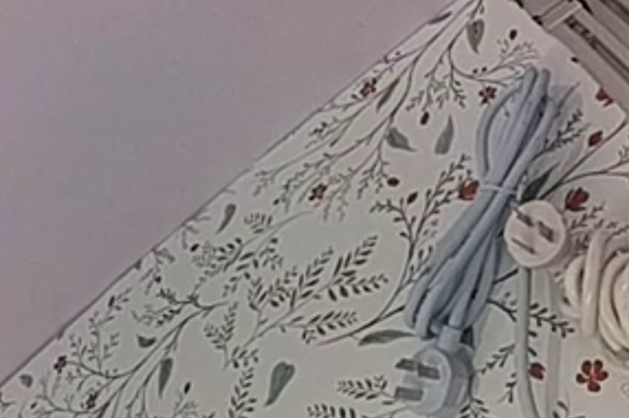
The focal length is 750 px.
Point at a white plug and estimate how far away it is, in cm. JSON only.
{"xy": [539, 236], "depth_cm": 35.9}
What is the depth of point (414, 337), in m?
0.439
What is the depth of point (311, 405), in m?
0.465
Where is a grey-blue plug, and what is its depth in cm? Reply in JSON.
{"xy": [434, 377], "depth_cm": 38.7}
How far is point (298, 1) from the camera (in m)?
0.513
